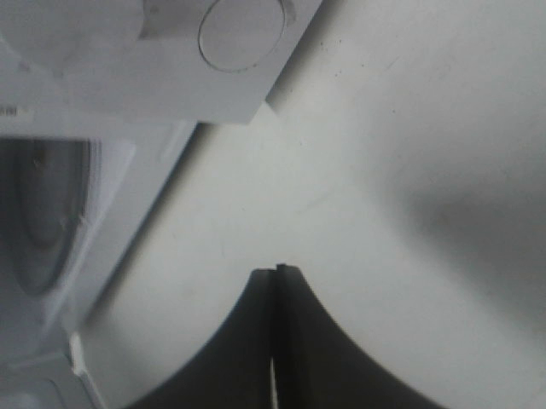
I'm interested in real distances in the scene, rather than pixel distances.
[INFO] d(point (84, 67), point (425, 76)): 11.3 cm
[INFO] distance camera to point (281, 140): 21.4 cm
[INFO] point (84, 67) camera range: 12.0 cm
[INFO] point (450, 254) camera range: 15.0 cm
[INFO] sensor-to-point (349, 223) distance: 18.4 cm
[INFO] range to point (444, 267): 15.1 cm
